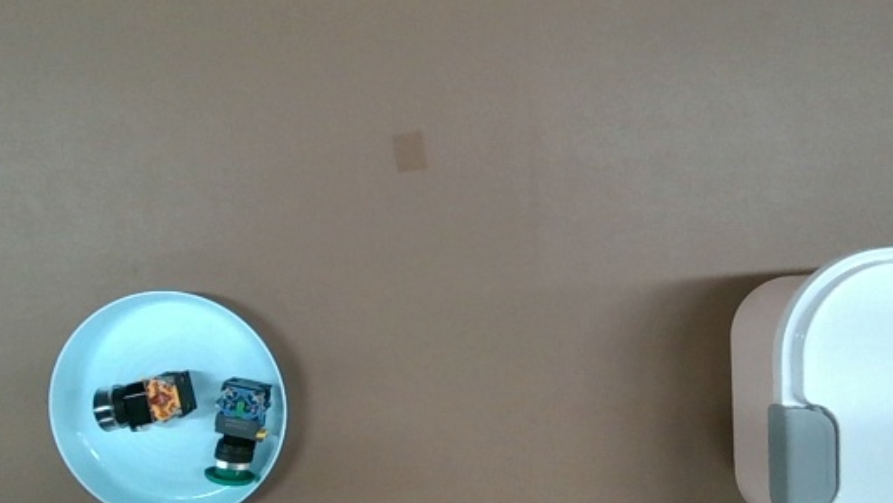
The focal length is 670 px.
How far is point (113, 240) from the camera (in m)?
0.525
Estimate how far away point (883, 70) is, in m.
0.514
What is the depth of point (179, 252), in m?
0.526
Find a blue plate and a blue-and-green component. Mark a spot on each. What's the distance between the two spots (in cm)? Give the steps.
Blue plate: pixel (143, 474), depth ≈ 54.3 cm
Blue-and-green component: pixel (247, 398), depth ≈ 50.9 cm
Difference in the image plane ≈ 11.7 cm
Depth difference = 54.3 - 50.9 = 3.4 cm
Straight-line distance = √(difference in the image plane² + depth difference²) = √(11.7² + 3.4²) = 12.2 cm
